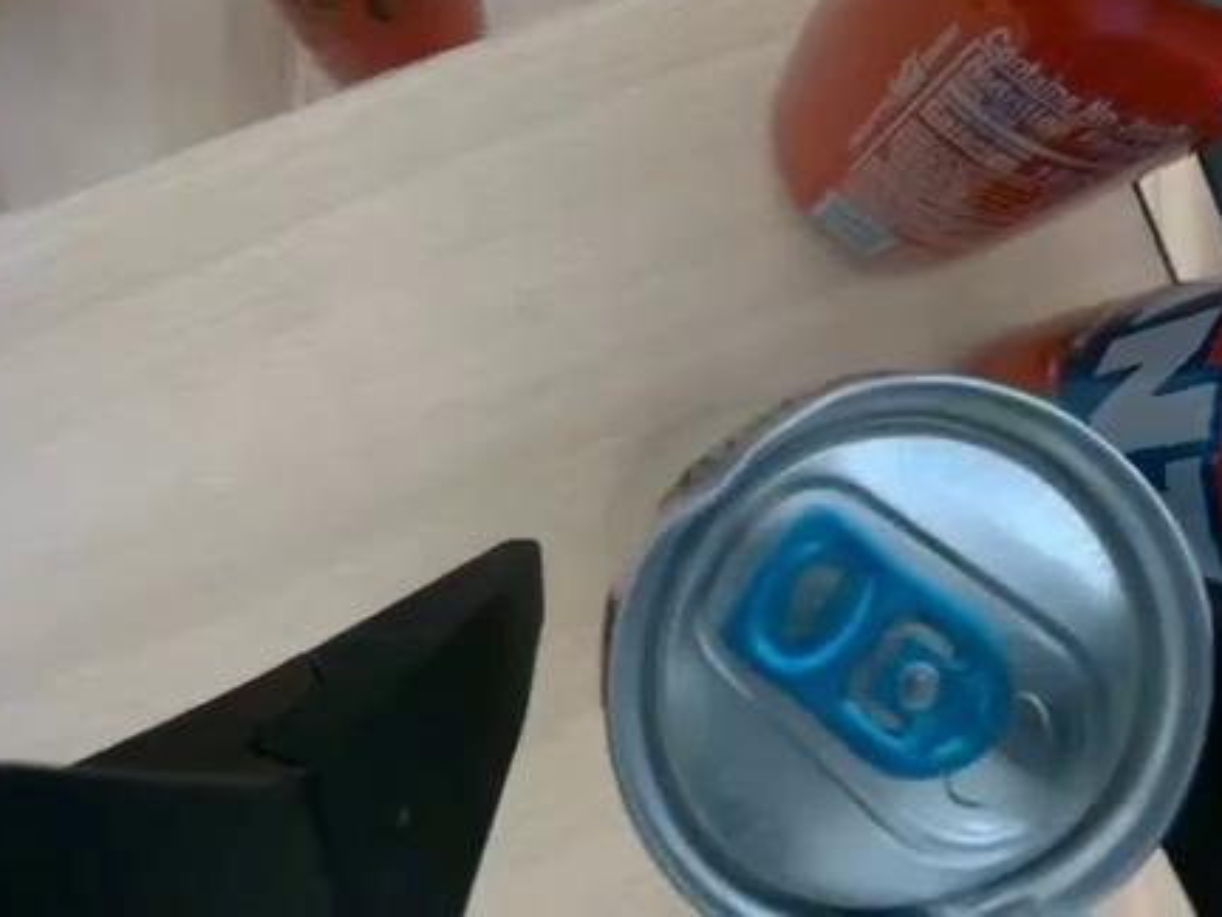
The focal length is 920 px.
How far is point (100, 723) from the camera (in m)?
0.190
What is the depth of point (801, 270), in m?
0.214
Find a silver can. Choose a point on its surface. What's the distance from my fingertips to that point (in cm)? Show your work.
Where the fingertips would meet: at (816, 569), depth: about 10.9 cm
Silver can: at (909, 658), depth: about 7.5 cm
Forward = object depth - fingertip depth = 7.5 - 10.9 = -3.4 cm
Right of the fingertips: about 0.4 cm
Down from the fingertips: about 0.2 cm
Straight-line distance = sqrt(forward^2 + right^2 + down^2) = sqrt((-3.4)^2 + 0.4^2 + 0.2^2) = 3.4 cm
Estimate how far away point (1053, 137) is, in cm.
12.3
